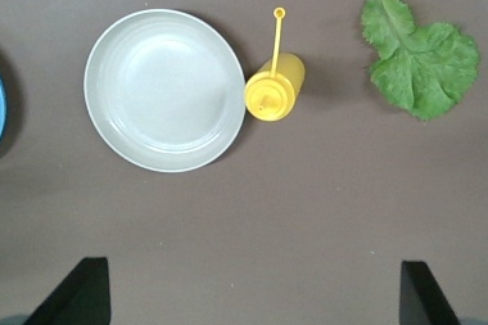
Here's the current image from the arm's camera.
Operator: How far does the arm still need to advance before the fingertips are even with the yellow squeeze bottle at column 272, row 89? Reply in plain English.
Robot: Ignoring sideways offset, the yellow squeeze bottle at column 272, row 89 is ahead of the fingertips along the gripper's axis by 29 centimeters.
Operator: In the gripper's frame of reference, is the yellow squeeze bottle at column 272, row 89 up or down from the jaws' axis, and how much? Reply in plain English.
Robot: The TCP, moving up or down in gripper coordinates to center on the yellow squeeze bottle at column 272, row 89, needs to go 3 centimeters up.
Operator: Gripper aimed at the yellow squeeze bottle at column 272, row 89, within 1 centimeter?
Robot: No.
